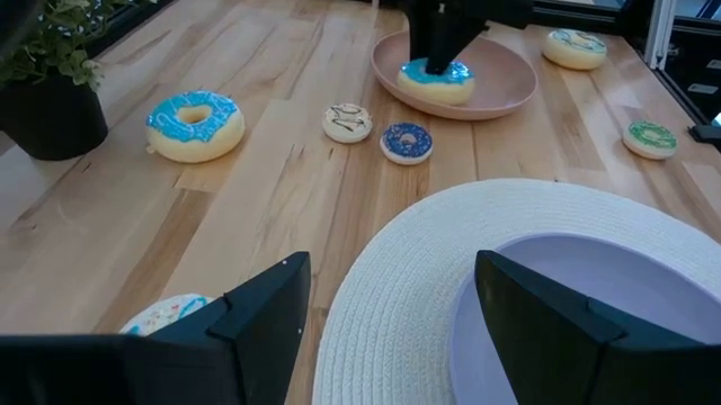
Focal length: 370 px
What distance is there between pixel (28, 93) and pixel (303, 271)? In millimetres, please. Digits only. 287
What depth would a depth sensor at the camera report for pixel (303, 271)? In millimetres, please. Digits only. 96
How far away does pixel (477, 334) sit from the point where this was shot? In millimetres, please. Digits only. 217
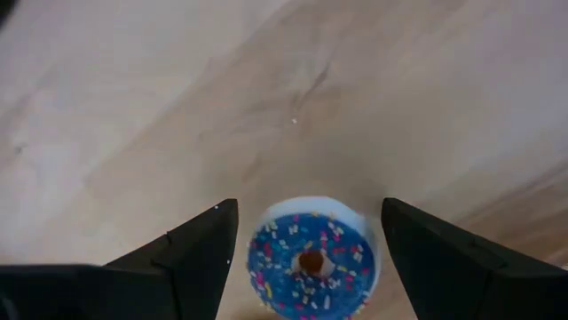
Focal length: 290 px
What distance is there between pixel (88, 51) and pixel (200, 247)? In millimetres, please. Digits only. 92
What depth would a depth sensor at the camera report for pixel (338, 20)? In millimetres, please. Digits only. 95
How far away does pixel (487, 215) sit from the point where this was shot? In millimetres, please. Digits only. 101
